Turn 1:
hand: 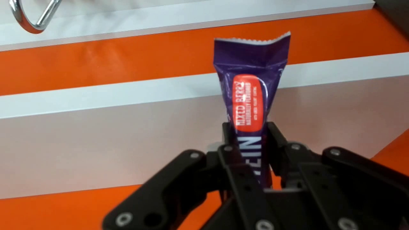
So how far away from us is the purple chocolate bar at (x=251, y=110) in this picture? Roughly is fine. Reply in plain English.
In this image, the depth of the purple chocolate bar at (x=251, y=110) is roughly 15 centimetres.
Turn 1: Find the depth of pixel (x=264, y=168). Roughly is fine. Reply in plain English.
The estimated depth of pixel (x=264, y=168) from the camera is 16 centimetres.
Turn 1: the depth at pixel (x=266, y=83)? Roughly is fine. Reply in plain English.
From where the picture was taken, pixel (x=266, y=83) is about 15 centimetres away.
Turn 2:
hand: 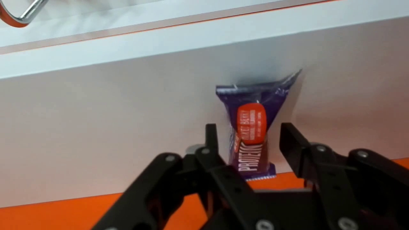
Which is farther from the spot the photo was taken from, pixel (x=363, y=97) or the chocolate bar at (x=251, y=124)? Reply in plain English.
Out of pixel (x=363, y=97) and the chocolate bar at (x=251, y=124), the one further from the camera is pixel (x=363, y=97).
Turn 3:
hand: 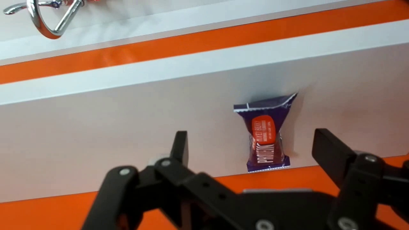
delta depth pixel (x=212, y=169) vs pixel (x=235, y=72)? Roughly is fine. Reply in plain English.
The difference in camera distance, pixel (x=212, y=169) minus pixel (x=235, y=72), is 12 centimetres.
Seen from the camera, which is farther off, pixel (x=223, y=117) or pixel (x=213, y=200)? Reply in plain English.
Comparing how far pixel (x=223, y=117) and pixel (x=213, y=200) are from the camera, the farther is pixel (x=223, y=117).
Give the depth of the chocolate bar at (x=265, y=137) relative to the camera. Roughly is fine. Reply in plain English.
From the viewpoint of this photo, the chocolate bar at (x=265, y=137) is 20 centimetres away.
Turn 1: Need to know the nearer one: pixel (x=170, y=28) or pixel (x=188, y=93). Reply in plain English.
Pixel (x=170, y=28) and pixel (x=188, y=93) differ in depth, and the closer of them is pixel (x=188, y=93).
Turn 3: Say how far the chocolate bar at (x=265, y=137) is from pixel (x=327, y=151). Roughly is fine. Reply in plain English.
The straight-line distance between the chocolate bar at (x=265, y=137) and pixel (x=327, y=151) is 6 centimetres.
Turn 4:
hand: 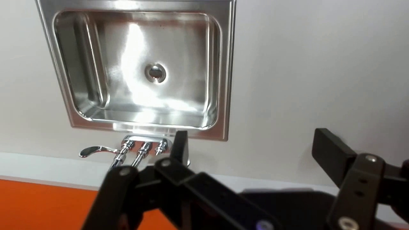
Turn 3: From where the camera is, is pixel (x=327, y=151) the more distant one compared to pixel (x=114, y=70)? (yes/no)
no
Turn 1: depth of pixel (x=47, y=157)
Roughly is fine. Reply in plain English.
Pixel (x=47, y=157) sits 26 centimetres from the camera.
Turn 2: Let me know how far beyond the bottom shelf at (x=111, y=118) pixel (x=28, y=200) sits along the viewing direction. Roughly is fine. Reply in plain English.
Seen from the camera, pixel (x=28, y=200) lies further off than the bottom shelf at (x=111, y=118) by about 11 centimetres.
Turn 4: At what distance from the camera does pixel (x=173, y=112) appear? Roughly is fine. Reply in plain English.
The camera is separated from pixel (x=173, y=112) by 74 centimetres.
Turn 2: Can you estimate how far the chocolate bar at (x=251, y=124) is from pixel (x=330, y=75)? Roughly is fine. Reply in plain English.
The actual distance between pixel (x=330, y=75) and the chocolate bar at (x=251, y=124) is close to 6 centimetres.
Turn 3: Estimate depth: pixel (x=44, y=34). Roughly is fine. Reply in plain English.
The depth of pixel (x=44, y=34) is 44 centimetres.
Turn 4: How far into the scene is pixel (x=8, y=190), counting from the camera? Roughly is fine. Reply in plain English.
Along the camera's viewing axis, pixel (x=8, y=190) is 69 centimetres out.
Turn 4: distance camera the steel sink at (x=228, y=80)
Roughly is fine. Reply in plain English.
The camera depth at the steel sink at (x=228, y=80) is 58 centimetres.
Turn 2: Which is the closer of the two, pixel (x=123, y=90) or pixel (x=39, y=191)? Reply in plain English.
Of pixel (x=123, y=90) and pixel (x=39, y=191), the camera is closer to pixel (x=123, y=90).
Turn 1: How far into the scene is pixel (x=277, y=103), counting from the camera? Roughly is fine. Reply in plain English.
In camera coordinates, pixel (x=277, y=103) has a depth of 21 centimetres.
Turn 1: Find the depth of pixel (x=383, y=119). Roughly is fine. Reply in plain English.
As far as I can tell, pixel (x=383, y=119) is 25 centimetres from the camera.
